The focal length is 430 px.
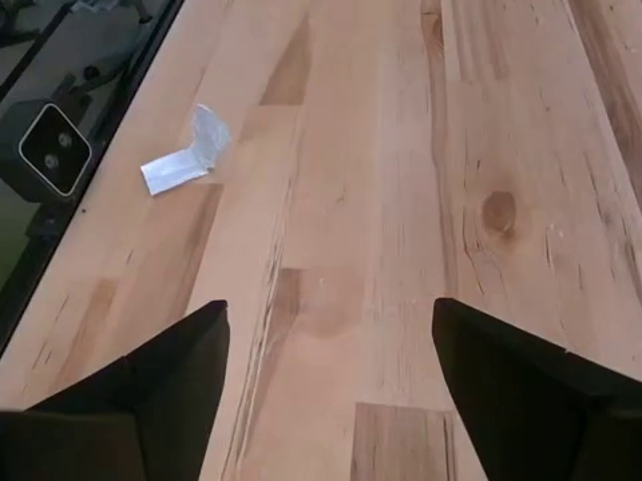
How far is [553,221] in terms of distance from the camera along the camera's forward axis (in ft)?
0.734

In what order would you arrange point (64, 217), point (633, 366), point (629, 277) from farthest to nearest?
point (64, 217) → point (629, 277) → point (633, 366)

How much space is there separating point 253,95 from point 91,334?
0.621 feet

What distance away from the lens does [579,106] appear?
265mm

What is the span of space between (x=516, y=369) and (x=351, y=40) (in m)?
0.307

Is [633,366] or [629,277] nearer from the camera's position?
[633,366]

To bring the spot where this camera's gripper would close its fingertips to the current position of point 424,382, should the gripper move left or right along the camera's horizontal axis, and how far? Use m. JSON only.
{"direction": "right", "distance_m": 0.039}

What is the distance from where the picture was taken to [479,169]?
0.247 m

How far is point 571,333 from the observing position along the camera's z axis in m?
0.192

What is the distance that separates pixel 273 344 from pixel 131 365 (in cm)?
13.8

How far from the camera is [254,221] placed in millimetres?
245

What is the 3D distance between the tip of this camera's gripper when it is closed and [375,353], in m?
0.094

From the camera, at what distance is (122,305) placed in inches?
8.79

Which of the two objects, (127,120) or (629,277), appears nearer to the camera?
(629,277)

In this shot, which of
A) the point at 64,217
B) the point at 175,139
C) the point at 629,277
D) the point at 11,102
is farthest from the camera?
the point at 11,102

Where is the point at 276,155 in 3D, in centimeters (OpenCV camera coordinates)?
(-2.8, -5.3, 27.1)

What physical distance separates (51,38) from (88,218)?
2308 mm

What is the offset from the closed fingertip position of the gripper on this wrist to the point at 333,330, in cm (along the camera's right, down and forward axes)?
(0.1, 2.4, 9.4)

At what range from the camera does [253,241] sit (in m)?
0.237

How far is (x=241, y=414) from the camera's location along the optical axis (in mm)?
187

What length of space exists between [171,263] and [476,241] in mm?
161

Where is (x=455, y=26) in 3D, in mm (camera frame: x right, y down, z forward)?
(98, -158, 323)

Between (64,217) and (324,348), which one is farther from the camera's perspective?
(64,217)

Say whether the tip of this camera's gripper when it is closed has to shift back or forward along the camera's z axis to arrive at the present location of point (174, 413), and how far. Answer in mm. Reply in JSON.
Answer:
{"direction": "back", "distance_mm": 41}

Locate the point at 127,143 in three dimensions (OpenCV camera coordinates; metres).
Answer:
(-0.134, -0.067, 0.293)

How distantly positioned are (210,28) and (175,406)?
0.366 metres

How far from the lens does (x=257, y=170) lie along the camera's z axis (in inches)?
10.47
